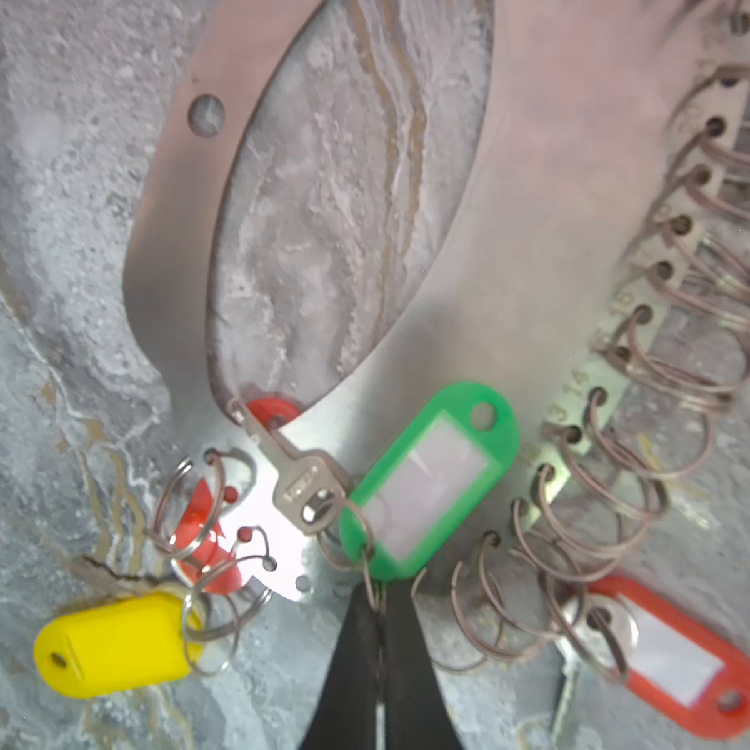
Which is in closer range of the fingertips, the red tag at pixel [677, 663] or the green tag at pixel [430, 480]?
A) the red tag
B) the green tag
=> B
In end-effector terms, how much left/right and up/down until the tool tip points at the yellow tag at pixel [114, 642]?
A) right: 0.068 meters, up: 0.022 meters
B) left: 0.068 meters, down: 0.022 meters
C) right: 0.068 meters, down: 0.022 meters
D) left: 0.068 meters, up: 0.022 meters
=> B
how far forward must the claw go to be level with the yellow tag at pixel [114, 642]
=> 0.006 meters
